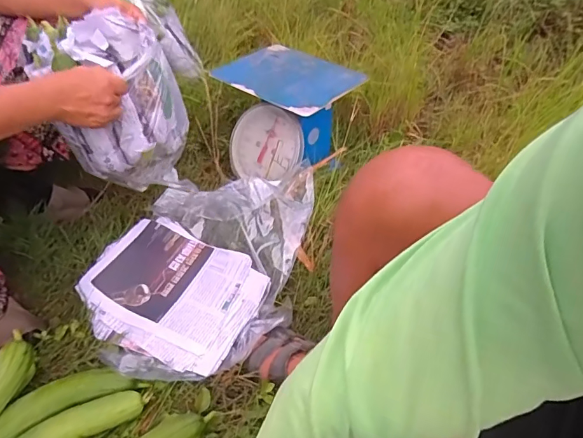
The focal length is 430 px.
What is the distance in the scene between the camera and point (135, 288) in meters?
0.835

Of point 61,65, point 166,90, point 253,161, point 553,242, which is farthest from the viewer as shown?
point 253,161

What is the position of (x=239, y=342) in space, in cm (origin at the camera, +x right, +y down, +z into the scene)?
(-9.2, 22.0, 76.2)

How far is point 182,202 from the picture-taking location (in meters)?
0.962

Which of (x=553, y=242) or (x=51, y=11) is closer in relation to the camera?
(x=553, y=242)

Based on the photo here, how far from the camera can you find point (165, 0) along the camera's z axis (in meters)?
1.330

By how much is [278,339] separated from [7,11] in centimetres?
80.9

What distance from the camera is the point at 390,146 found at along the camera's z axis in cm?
111.8

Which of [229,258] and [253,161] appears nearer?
[229,258]

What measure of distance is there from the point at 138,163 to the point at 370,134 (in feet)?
2.151

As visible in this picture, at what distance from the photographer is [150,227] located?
91.4 centimetres

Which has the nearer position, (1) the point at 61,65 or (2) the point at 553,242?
(2) the point at 553,242

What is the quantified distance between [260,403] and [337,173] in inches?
20.90

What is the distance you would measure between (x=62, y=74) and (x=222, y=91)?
2.204ft

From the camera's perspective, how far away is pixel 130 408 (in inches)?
26.73

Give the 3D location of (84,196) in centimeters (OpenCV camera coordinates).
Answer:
(-50.3, -5.4, 106.2)

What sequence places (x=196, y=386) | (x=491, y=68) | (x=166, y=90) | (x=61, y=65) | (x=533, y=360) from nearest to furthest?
(x=533, y=360), (x=61, y=65), (x=196, y=386), (x=166, y=90), (x=491, y=68)

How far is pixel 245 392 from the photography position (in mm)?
714

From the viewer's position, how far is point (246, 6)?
5.145ft

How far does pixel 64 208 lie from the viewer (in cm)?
103.3

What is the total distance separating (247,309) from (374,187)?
487mm

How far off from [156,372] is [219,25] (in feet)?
4.189

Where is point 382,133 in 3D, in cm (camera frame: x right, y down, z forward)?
(24.7, -23.2, 116.7)
